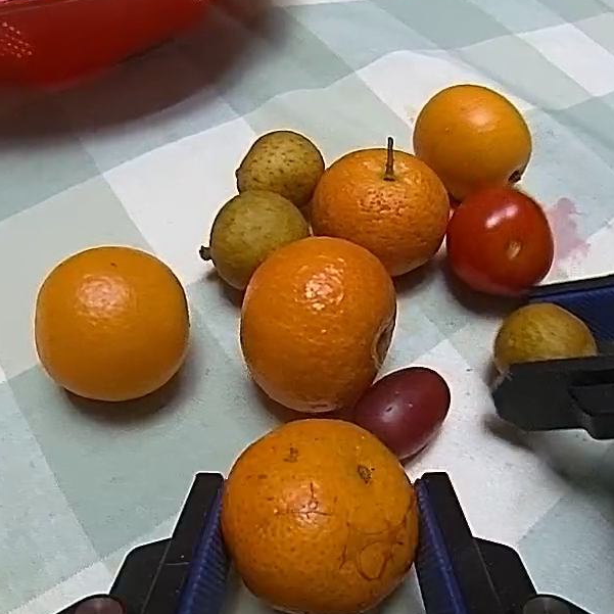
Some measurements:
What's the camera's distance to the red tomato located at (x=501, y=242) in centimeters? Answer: 16.2 centimetres
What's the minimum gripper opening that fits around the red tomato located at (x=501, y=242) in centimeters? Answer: 2.9 centimetres
